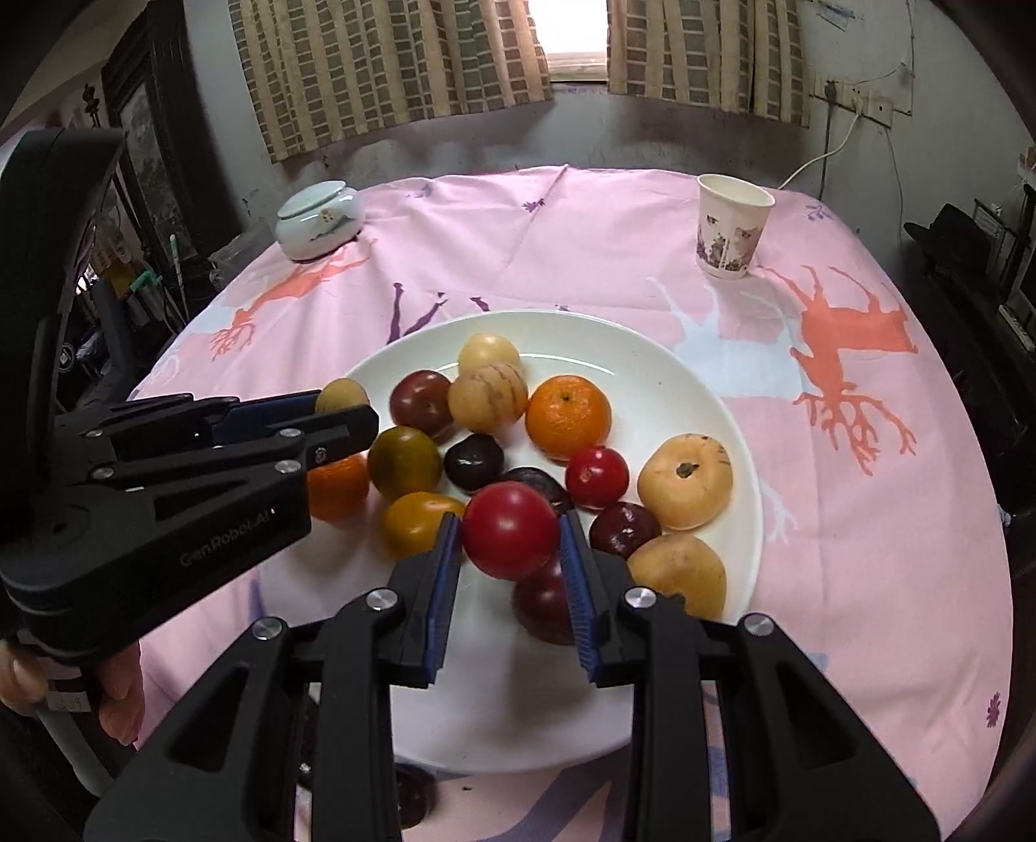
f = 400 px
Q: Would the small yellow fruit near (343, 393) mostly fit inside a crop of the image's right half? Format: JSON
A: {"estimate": "no"}
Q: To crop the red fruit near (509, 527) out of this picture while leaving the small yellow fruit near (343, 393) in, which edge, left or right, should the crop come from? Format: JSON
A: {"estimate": "right"}
